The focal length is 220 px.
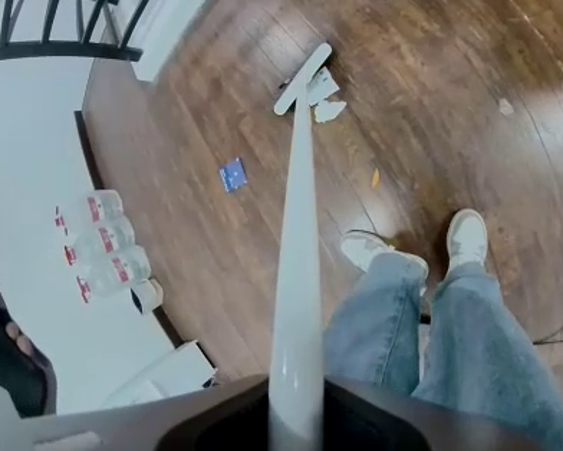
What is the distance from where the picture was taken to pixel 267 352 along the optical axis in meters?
1.014

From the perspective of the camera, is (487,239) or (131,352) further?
(131,352)

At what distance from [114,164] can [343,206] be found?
1811mm

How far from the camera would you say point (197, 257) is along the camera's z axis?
112.4cm

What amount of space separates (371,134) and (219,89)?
0.610m

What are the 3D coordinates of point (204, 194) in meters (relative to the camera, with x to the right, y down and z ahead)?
(-0.344, -0.143, 0.968)

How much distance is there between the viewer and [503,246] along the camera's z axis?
0.395 m

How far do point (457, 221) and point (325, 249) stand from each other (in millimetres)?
399

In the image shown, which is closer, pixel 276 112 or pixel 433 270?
pixel 433 270

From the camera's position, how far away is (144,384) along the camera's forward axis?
105.5 cm

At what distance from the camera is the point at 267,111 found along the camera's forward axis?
70.6cm

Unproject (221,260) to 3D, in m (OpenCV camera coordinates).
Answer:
(-0.286, 0.162, 1.013)

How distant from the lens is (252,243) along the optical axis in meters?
0.875

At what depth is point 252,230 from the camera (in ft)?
2.812

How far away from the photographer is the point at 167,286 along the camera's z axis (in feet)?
4.800

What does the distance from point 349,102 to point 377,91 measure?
79 millimetres

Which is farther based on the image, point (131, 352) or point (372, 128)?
point (131, 352)
